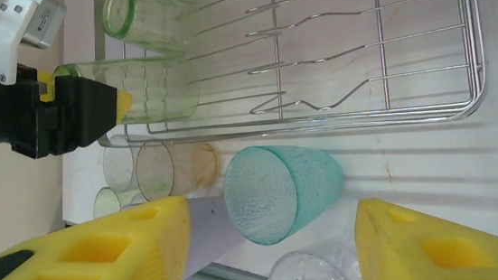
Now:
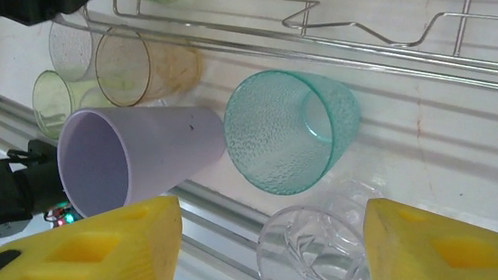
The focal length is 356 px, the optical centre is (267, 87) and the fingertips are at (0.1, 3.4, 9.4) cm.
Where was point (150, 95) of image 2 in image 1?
[177, 190]
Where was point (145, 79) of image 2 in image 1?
[171, 178]
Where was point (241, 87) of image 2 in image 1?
[232, 164]
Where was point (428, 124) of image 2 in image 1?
[395, 169]
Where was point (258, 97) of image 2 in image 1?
[250, 172]
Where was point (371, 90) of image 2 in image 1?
[345, 151]
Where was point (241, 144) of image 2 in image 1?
[242, 212]
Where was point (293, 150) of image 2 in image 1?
[294, 214]
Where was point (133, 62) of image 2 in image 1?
[165, 168]
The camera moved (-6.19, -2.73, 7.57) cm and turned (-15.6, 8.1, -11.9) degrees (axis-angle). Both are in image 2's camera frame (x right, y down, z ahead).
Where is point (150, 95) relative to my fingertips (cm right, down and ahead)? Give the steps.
Match in image 1: (177, 190)
Lens distortion: small
Corrected for the turn = (177, 190) rotated by (15.6, -8.1, 11.9) degrees = (115, 67)
Shift in x = 115 - 150 = -35 px
Pixels from centre = 115 - 267 = -152 px
Depth = (focal length * move right - pixels from centre * move ahead) / shift = (356 * (-6.19) - (-152) * 7.57) / (-35) = (-2203.64 - (-1150.64)) / (-35) = -1053 / (-35) = 30.1 cm
Right of the camera = (x - centre x) * depth / focal length = (150 - 267) * 30.1 / 356 = -9.9 cm
Down from the camera = (y - centre y) * depth / focal length = (95 - 87) * 30.1 / 356 = 0.7 cm
From the fingertips = (right, down, depth) - fingertips = (-9.9, 0.7, 30.1) - (0.1, 3.4, 9.4) = (-10.0, -2.7, 20.7) cm
Between the fingers? no
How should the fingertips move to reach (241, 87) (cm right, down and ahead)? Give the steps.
Match in image 1: (232, 164)
Lens distortion: small
Corrected for the turn = (232, 164) rotated by (15.6, -8.1, 11.9) degrees = (176, 53)
Shift in x = 176 - 241 = -65 px
Pixels from centre = 176 - 267 = -91 px
Depth = (focal length * move right - pixels from centre * move ahead) / shift = (356 * (-6.19) - (-91) * 7.57) / (-65) = (-2203.64 - (-688.87)) / (-65) = -1514.77 / (-65) = 23.3 cm
Right of the camera = (x - centre x) * depth / focal length = (241 - 267) * 23.3 / 356 = -1.7 cm
Down from the camera = (y - centre y) * depth / focal length = (87 - 87) * 23.3 / 356 = 0.0 cm
From the fingertips = (right, down, depth) - fingertips = (-1.7, 0.0, 23.3) - (0.1, 3.4, 9.4) = (-1.8, -3.4, 13.9) cm
Between the fingers? no
